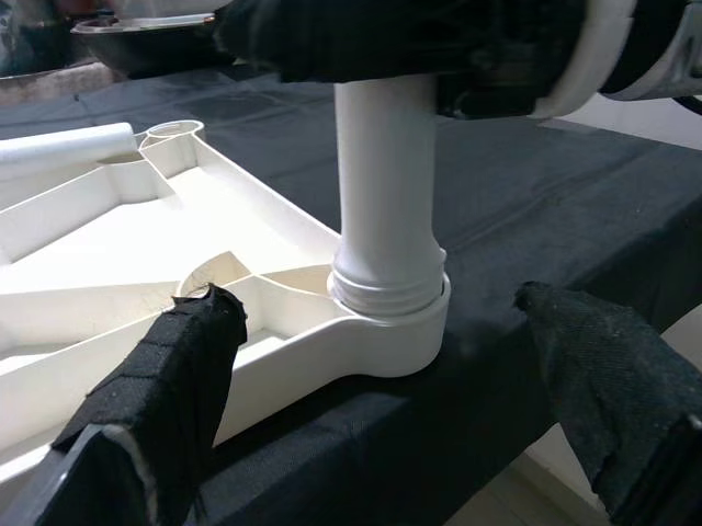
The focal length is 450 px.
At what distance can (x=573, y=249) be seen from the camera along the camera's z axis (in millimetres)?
270

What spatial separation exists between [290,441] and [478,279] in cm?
13.5

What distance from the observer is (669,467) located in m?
0.062

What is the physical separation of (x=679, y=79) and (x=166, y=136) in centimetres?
38.3

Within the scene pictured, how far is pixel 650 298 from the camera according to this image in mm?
295

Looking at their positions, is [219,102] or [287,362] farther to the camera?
[219,102]

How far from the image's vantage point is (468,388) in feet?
0.654

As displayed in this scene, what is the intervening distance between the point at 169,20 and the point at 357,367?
0.867 meters

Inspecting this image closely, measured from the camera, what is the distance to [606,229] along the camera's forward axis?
0.955ft

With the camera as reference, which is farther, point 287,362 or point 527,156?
point 527,156

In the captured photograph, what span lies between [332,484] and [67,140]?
33.4 cm

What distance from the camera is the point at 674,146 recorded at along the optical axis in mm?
433

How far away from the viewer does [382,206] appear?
0.167 m

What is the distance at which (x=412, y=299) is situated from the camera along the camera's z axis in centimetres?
18.5

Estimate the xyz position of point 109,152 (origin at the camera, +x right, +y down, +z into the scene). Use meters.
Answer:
(-0.199, -0.091, 0.361)

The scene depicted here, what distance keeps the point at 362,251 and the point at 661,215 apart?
0.251m

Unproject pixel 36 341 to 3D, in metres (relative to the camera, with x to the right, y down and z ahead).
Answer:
(-0.149, 0.037, 0.209)

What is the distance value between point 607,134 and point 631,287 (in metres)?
0.267

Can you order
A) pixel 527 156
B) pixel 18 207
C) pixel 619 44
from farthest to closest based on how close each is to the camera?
pixel 527 156 → pixel 18 207 → pixel 619 44

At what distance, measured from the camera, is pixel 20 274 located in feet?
0.922

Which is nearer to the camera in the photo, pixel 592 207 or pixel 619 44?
pixel 619 44

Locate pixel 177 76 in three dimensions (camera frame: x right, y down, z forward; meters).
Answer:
(-0.316, -0.341, 0.798)

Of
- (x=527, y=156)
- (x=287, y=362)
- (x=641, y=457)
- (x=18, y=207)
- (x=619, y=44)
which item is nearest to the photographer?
(x=641, y=457)
